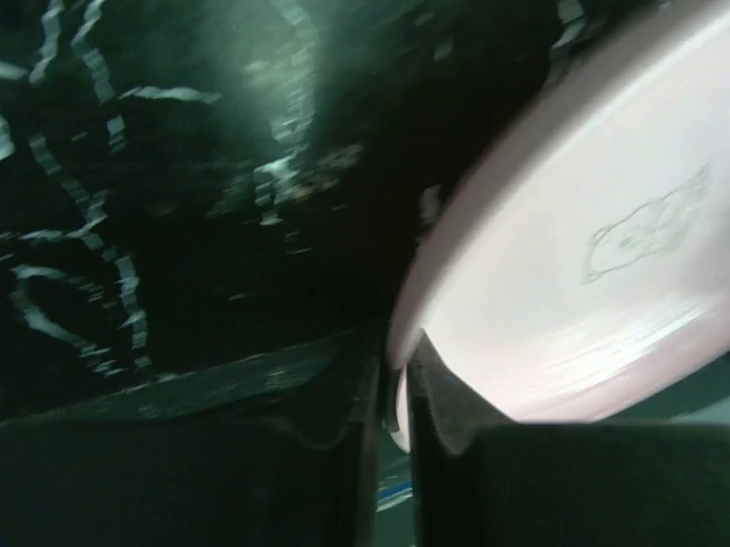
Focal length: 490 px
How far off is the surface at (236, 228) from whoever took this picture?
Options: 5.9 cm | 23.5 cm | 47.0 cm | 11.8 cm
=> 11.8 cm
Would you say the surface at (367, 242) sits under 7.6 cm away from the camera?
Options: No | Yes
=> No
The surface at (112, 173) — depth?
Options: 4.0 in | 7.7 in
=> 4.0 in
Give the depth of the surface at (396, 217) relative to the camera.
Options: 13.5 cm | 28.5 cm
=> 13.5 cm
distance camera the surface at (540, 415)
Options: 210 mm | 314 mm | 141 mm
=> 210 mm
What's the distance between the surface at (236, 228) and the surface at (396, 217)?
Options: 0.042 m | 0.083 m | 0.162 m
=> 0.042 m
